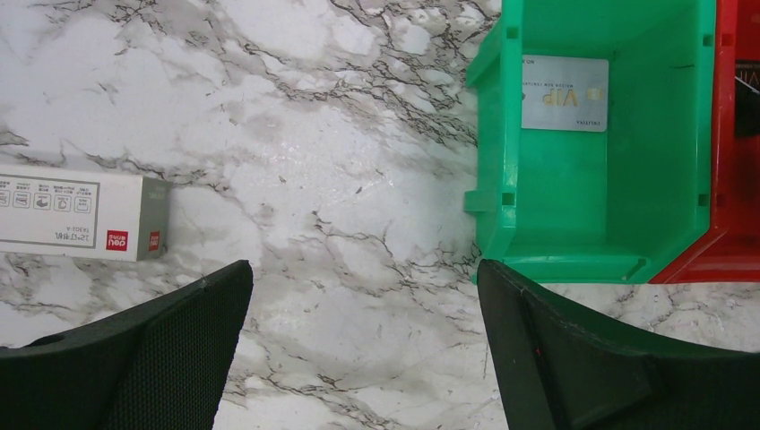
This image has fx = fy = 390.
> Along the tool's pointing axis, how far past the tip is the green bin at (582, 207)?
11.0 centimeters
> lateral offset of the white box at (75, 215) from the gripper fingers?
18.2 centimeters left
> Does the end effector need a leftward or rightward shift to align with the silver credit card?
right
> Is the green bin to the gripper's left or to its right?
right
